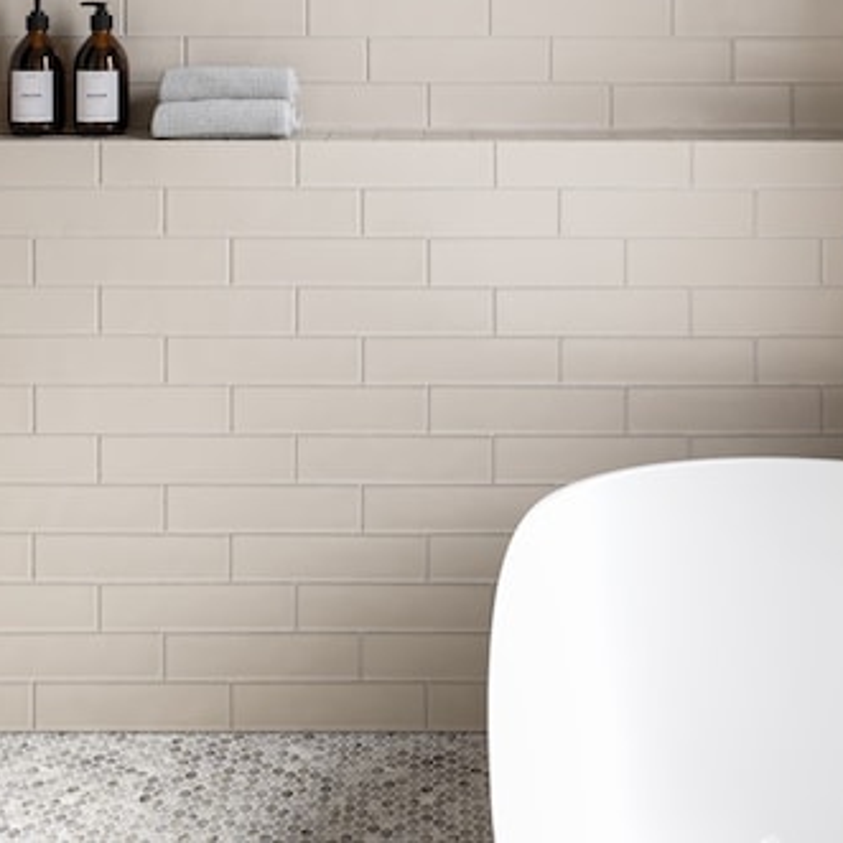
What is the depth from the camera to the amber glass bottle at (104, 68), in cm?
328.5
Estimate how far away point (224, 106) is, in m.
3.20
